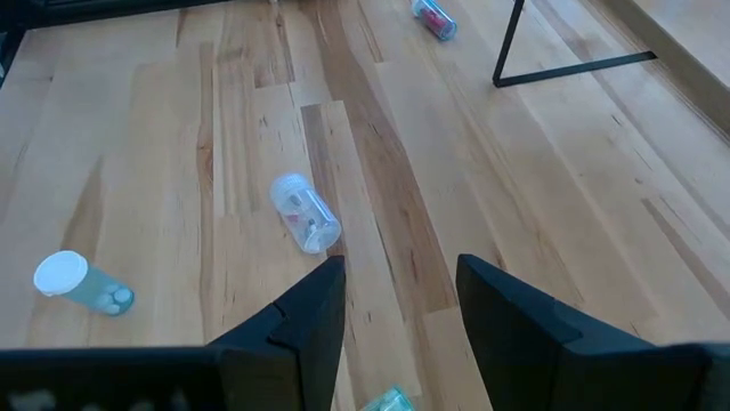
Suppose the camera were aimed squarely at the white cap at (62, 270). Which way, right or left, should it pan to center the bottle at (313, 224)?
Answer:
right
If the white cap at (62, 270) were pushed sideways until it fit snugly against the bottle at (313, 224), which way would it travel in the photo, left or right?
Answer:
right
